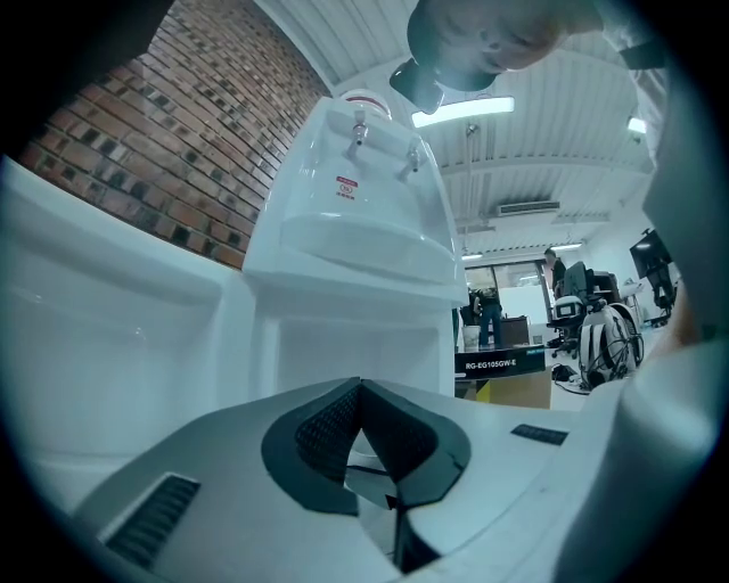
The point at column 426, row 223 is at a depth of 31.3 cm.
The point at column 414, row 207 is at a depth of 31.2 cm.
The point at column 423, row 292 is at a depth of 21.1 cm.
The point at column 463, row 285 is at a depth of 26.2 cm.
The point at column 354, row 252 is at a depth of 16.7 cm.
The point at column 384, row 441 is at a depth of 7.1 cm.
